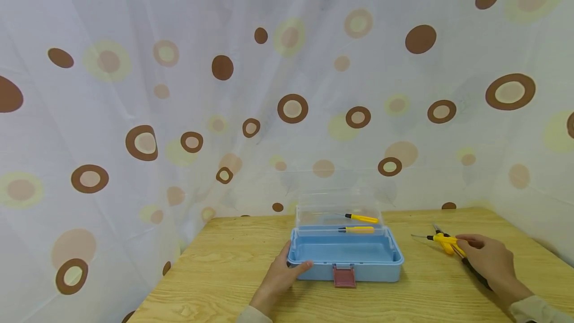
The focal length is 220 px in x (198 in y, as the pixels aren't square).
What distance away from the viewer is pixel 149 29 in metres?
0.58

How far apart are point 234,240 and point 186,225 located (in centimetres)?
18.7

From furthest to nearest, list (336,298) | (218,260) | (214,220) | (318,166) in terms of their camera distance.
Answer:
1. (214,220)
2. (318,166)
3. (218,260)
4. (336,298)

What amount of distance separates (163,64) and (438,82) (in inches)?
30.21

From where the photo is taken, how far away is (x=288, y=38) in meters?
0.62

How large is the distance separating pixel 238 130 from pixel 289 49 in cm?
31.2

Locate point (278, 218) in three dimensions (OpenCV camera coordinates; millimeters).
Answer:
(-12, 239, 846)

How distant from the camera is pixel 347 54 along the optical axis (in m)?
0.63

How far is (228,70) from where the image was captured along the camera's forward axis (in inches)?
25.75

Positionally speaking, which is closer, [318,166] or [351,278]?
[351,278]

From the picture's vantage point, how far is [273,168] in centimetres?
80.0

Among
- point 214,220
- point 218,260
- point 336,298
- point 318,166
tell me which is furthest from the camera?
point 214,220

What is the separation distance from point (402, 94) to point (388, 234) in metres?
0.43

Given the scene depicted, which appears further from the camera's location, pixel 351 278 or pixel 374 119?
pixel 374 119

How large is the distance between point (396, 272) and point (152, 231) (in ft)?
2.04

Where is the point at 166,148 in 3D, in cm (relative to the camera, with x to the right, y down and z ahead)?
(-34.9, -4.8, 67.3)

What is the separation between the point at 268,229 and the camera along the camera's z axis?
31.26 inches

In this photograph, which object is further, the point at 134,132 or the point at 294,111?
the point at 294,111

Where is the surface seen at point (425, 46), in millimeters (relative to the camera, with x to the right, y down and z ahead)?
(386, -344, 595)

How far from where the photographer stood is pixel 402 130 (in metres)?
0.68

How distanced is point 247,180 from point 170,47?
51.1cm

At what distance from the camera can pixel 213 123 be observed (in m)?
0.71

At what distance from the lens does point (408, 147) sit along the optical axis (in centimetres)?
70.0
